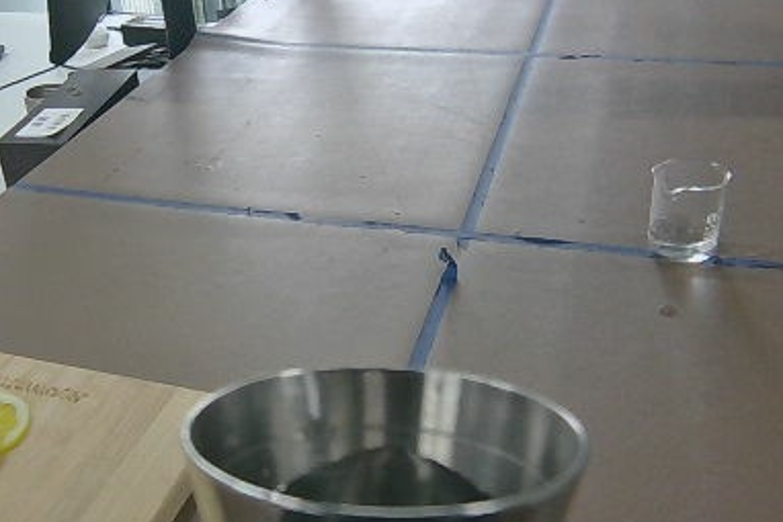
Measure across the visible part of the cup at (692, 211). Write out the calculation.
True span ≈ 4.9 cm
Edge pixels: (648, 209), (723, 214)
Span in the image = √((723 − 648)² + (214 − 209)²) = 75 px
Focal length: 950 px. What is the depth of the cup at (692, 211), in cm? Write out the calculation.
Distance from the camera = focal length × true span / span in the image = 950 × 4.9 / 75 = 62.1 cm
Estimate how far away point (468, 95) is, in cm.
94.7
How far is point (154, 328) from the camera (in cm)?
63.6
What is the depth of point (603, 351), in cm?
57.8
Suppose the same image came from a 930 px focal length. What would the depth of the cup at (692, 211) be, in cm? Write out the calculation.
Distance from the camera = focal length × true span / span in the image = 930 × 4.9 / 75 = 60.8 cm
